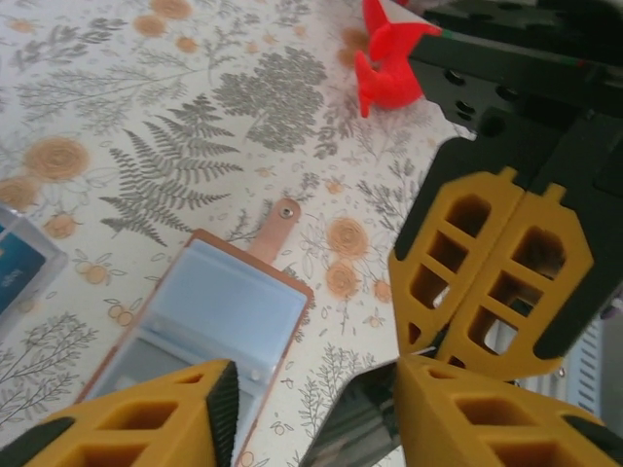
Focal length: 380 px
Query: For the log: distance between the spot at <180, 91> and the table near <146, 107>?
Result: ~37 millimeters
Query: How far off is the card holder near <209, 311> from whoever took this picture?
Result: ~263 millimeters
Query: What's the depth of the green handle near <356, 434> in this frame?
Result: Not in frame
